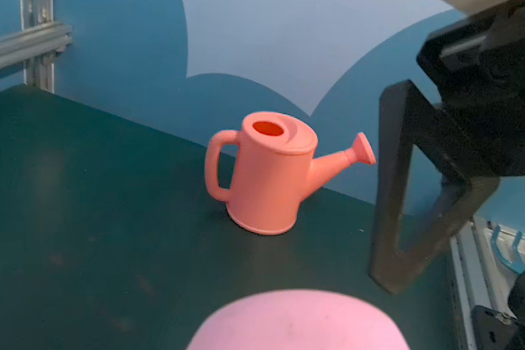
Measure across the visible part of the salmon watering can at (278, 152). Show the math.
Actual size ≈ 11.0 cm
Endpoints: (249, 115), (309, 193)
Size in pixels = √((309 − 249)² + (193 − 115)²) = 98 px
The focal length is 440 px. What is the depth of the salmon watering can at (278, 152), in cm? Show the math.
Distance from the camera = focal length × actual size ÷ size in pixels = 440 × 11.0 ÷ 98 = 49.4 cm
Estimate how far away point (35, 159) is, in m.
0.551
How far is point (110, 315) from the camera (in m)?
0.397
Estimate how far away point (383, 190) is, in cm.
17.9
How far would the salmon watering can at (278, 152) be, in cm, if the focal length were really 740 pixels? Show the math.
Distance from the camera = focal length × actual size ÷ size in pixels = 740 × 11.0 ÷ 98 = 83.1 cm
